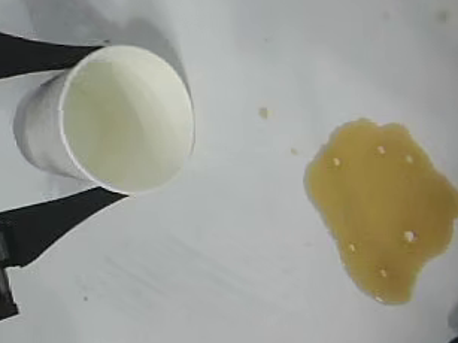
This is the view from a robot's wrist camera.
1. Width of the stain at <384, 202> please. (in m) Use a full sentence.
For the stain at <384, 202>, the width is 0.063 m.
